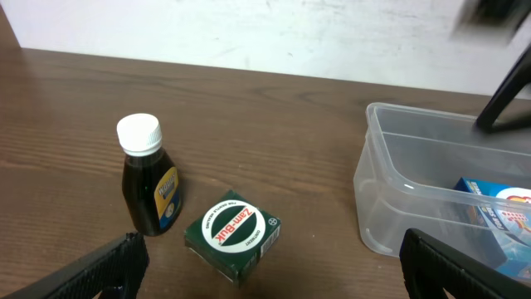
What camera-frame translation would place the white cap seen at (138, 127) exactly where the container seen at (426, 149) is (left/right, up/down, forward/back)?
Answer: 11.2 inches to the right, then 0.7 inches down, then 4.5 inches forward.
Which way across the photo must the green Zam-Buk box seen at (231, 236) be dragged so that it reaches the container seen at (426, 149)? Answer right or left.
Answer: Right.
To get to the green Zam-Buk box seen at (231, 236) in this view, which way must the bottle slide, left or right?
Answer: Right.
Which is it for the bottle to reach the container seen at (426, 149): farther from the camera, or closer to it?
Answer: Farther.
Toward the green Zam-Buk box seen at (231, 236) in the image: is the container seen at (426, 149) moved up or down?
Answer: Down.
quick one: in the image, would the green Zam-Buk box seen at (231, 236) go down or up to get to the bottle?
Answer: Up.
